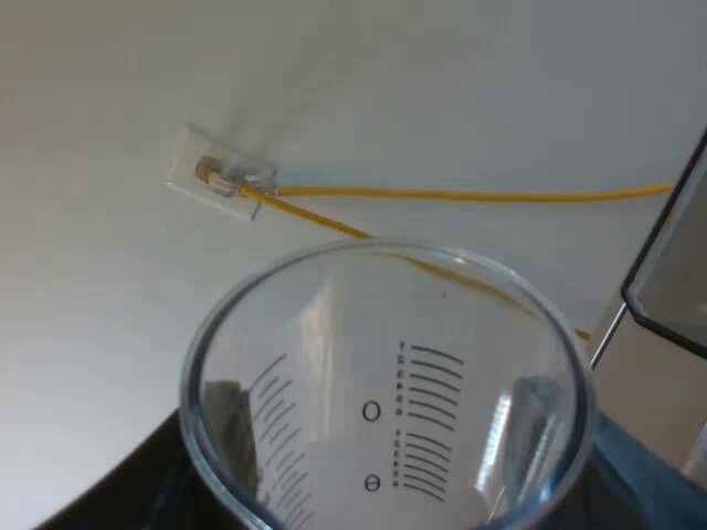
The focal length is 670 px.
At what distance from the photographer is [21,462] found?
83.2 centimetres

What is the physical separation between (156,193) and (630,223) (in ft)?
2.087

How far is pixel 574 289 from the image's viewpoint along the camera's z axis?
951 millimetres

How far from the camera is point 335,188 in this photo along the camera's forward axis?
838 millimetres

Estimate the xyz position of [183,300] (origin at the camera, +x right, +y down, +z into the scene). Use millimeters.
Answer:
(-224, 24, 841)

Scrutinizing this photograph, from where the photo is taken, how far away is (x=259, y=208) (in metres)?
0.831

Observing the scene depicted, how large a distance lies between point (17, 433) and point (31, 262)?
0.214 m

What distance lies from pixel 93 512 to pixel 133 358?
0.811m

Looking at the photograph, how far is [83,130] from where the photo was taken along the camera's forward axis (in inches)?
30.35

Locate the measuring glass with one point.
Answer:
(365, 331)

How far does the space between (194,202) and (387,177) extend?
0.241m

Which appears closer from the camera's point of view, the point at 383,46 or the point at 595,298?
the point at 383,46

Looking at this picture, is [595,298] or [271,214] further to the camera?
[595,298]

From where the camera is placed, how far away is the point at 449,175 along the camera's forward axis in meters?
0.871

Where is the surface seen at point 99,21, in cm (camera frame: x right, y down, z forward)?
(-28.9, -28.7, 74.3)

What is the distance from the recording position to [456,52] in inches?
32.70

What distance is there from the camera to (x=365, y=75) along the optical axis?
2.667ft

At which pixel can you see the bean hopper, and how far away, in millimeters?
[675, 265], 188 millimeters

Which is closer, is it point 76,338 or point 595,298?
point 76,338
